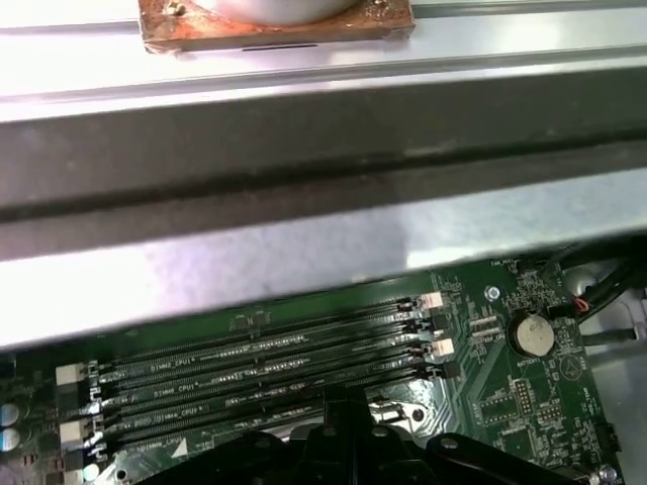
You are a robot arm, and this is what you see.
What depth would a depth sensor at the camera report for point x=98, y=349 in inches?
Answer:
Approximately 6.5 in.
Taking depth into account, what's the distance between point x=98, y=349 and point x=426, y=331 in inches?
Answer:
Approximately 5.5 in.
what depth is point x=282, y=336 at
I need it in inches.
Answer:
Approximately 7.0 in.
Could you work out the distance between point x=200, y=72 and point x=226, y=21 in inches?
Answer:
Approximately 1.3 in.
